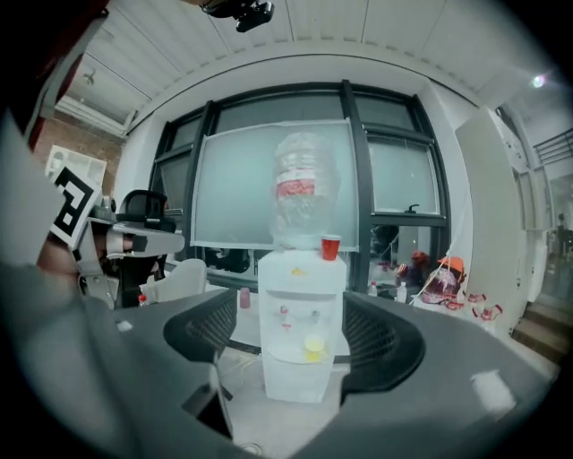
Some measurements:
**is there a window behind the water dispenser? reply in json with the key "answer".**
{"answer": "yes"}

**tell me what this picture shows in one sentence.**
a fisheye view from a gripper facing a white water dispenser with a big clear bottle on top, in a room with dark-framed windows and some clutter on both sides.

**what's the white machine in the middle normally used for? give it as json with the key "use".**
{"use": "dispensing drinking water"}

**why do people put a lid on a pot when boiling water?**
to keep heat in so it boils faster

**How far off is pixel x=344, y=279 from whoever took this picture? A rough figure will do.**
41cm

**In this image, is the taps at x=285, y=312 over 23cm away from the camera?**
yes

**how about the cup at x=331, y=247, is it farther than 60cm from the camera**
no

